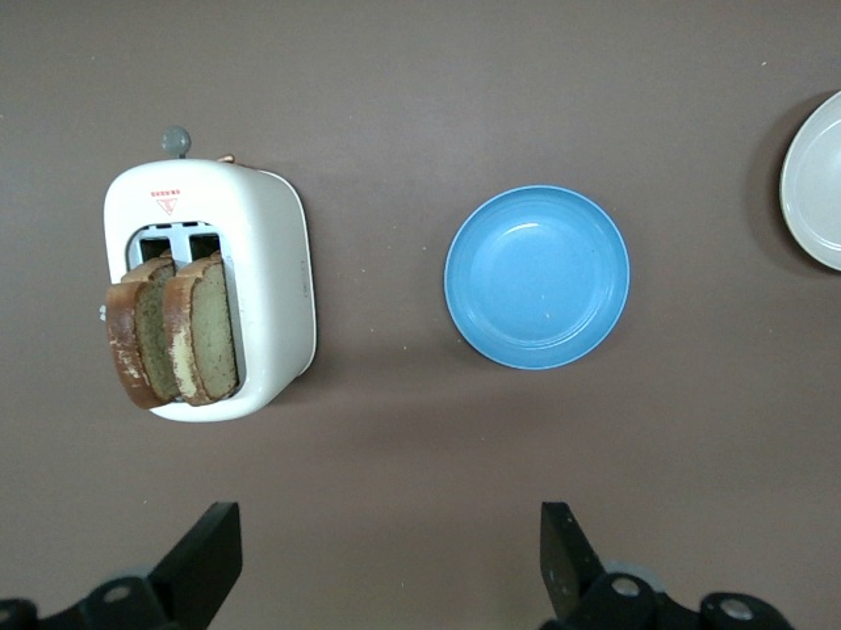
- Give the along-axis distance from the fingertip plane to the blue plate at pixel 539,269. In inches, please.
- Approx. 16.0 in
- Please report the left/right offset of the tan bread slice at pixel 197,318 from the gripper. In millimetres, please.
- Left: 152 mm
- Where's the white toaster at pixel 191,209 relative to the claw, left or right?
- Left
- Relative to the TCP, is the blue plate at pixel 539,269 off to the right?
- Yes
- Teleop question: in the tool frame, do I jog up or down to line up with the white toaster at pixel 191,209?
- Up
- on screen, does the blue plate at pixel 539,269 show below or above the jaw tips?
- Above
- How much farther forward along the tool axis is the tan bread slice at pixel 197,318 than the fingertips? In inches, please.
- Approx. 8.0 in
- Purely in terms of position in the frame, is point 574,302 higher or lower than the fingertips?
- Higher
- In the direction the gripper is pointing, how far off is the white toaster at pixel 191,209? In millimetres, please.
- Approx. 253 mm
